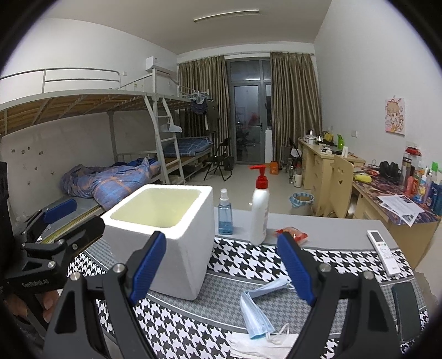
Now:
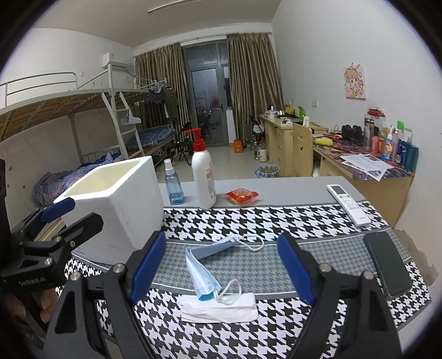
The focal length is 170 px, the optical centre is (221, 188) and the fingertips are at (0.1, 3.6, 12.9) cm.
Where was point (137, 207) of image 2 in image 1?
[197, 244]
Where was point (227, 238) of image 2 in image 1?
[278, 280]
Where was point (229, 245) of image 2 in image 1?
[281, 287]
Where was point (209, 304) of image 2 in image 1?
[260, 342]
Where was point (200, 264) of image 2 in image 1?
[255, 306]
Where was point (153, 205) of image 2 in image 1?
[208, 240]
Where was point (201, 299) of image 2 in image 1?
[253, 338]
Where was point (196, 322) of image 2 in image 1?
[244, 357]
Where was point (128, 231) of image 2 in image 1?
[188, 271]
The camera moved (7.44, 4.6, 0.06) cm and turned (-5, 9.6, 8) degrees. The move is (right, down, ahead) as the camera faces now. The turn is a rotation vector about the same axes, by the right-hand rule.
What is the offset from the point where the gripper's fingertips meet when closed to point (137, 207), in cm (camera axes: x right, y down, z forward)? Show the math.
Match in image 1: (197, 244)
Lens distortion: too large to triangulate
Estimated depth ≈ 27.1 cm
Right of the camera ≈ -14.8 cm
Down from the camera ≈ 3.4 cm
Offset = (right, down, depth) - fingertips = (-14.8, 3.4, 27.1) - (0.1, 3.6, 12.9) = (-14.9, -0.2, 14.2) cm
If I closed now, would that point be between the fingertips? no
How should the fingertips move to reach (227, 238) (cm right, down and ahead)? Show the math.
Match in image 1: (278, 280)
Lens distortion: too large to triangulate
Estimated depth ≈ 29.6 cm
Right of the camera ≈ 1.1 cm
Down from the camera ≈ 9.1 cm
Offset = (right, down, depth) - fingertips = (1.1, 9.1, 29.6) - (0.1, 3.6, 12.9) = (1.0, 5.5, 16.7) cm
If I closed now, would that point be between the fingertips? no
